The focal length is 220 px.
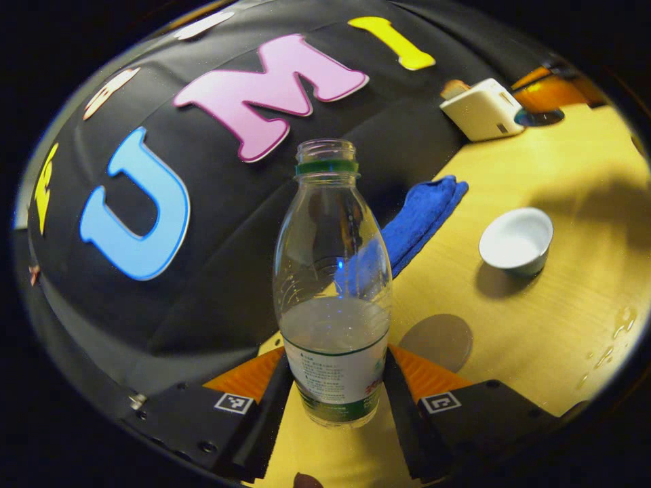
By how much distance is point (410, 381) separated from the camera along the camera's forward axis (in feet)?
0.269

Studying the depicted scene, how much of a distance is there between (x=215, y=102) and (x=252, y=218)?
298 mm

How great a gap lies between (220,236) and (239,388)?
1.252 feet

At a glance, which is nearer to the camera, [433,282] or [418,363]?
[418,363]

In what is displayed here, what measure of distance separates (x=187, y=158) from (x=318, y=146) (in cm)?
38.6

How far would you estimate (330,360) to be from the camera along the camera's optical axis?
88 mm

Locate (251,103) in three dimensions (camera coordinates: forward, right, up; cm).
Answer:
(33.1, -15.0, 31.6)

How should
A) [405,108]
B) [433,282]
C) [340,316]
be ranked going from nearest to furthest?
[340,316], [433,282], [405,108]

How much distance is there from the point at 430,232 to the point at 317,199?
33.0 centimetres

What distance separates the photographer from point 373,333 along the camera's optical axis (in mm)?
91

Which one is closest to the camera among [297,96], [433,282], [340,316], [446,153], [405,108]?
[340,316]

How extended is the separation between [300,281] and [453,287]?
23.8cm

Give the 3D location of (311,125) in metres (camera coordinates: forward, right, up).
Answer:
(0.382, -0.031, 0.271)

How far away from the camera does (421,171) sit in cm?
48.2

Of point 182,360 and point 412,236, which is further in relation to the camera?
point 182,360

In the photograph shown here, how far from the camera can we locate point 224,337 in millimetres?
500

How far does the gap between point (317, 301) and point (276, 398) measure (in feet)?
0.200

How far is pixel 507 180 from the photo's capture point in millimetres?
283

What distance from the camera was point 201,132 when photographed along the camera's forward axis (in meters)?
0.324

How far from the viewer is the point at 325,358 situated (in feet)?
0.290

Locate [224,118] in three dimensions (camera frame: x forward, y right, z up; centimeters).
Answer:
(32.7, -20.1, 27.8)

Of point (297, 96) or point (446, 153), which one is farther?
point (446, 153)

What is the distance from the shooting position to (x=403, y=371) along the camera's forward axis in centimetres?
9.3
